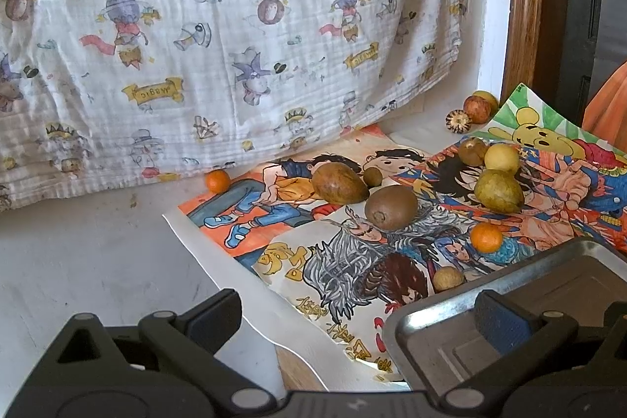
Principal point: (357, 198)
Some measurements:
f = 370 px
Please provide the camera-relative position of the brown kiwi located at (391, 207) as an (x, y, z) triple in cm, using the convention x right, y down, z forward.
(3.7, 0.3, 39.9)
